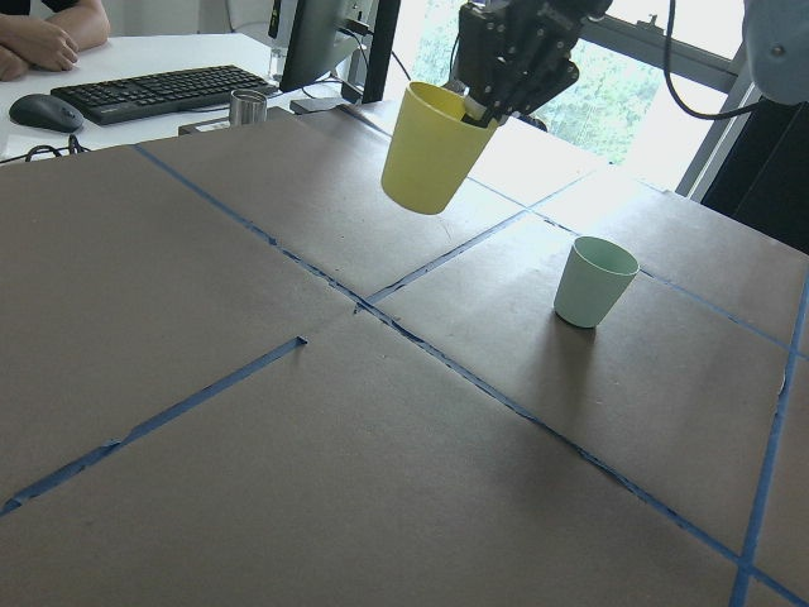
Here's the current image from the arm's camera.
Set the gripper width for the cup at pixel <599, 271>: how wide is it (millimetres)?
~64 millimetres.
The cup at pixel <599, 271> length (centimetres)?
~10.3 centimetres.
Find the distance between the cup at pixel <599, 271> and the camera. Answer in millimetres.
~616 millimetres.
